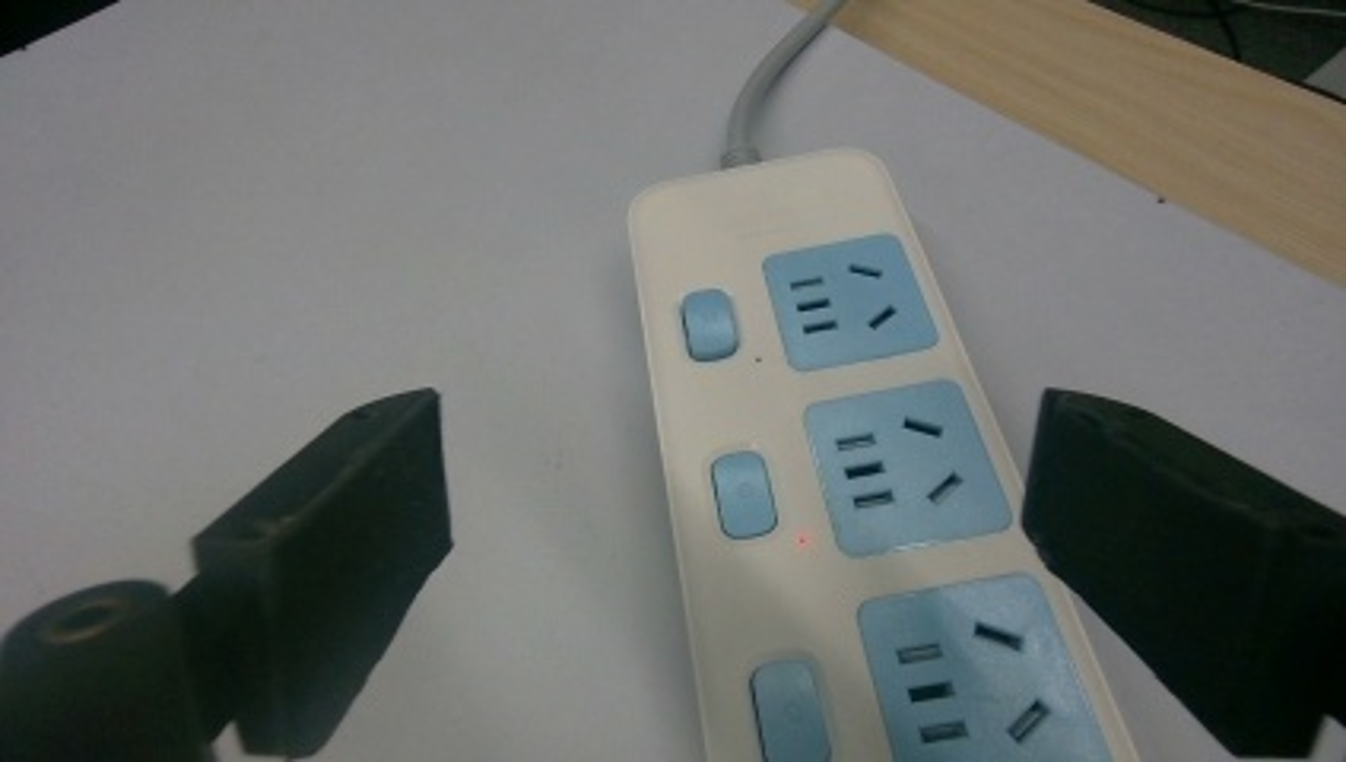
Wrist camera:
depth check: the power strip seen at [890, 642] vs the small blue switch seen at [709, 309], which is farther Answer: The small blue switch
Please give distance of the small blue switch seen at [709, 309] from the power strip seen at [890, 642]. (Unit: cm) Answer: 8.1 centimetres
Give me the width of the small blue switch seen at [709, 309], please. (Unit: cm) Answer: 1.2 centimetres
